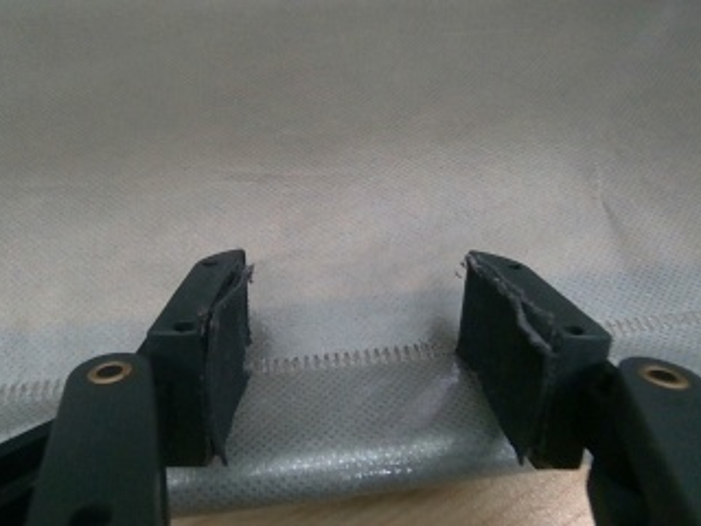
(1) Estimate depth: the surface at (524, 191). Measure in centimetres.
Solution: The camera is separated from the surface at (524, 191) by 17.5 centimeters.
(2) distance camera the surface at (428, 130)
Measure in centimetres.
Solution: The z-distance from the camera to the surface at (428, 130) is 18.8 centimeters.
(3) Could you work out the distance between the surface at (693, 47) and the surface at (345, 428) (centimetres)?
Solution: distance from the surface at (693, 47) to the surface at (345, 428) is roughly 24.1 centimeters
